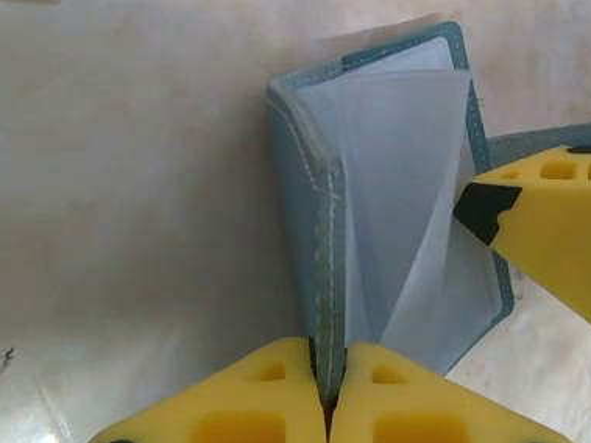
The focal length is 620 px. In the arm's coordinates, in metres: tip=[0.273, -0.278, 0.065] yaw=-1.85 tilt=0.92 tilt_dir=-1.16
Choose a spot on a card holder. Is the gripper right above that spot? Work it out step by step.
Card holder: at (382, 180)
Spot straight below the gripper: (160, 327)
Error right in the image ≈ 0.060 m
Error up in the image ≈ 0.033 m
Image right, in the arm's axes = (cos(yaw), sin(yaw)) = (cos(-1.85), sin(-1.85)) = (-0.276, -0.961)
Image up, in the arm's axes = (-sin(yaw), cos(yaw)) = (0.961, -0.276)
Move = error right × image right + error up × image up = 0.060 × (-0.276, -0.961) + 0.033 × (0.961, -0.276) = (0.015, -0.067) m
Goal = tip + move = (0.273, -0.278) + (0.015, -0.067) = (0.288, -0.345) m
Distance to move = √(0.015² + (-0.067)²) = 0.069 m
Lined up (within 0.02 m)? 0.069 ≥ 0.02, so no
